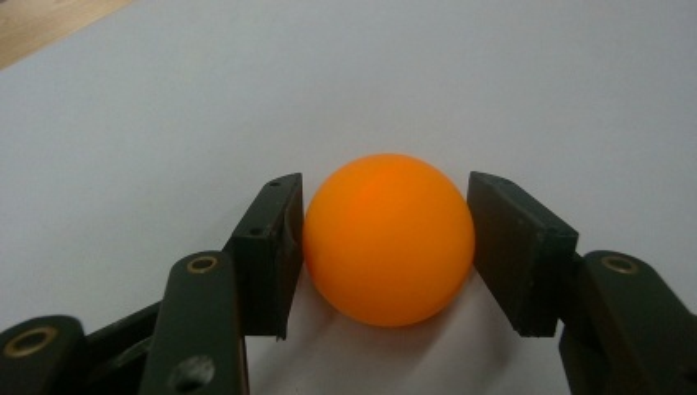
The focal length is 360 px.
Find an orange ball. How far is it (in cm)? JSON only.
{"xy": [388, 239], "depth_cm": 7.7}
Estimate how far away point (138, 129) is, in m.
0.14
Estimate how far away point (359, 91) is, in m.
0.14
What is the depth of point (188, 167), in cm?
12.5
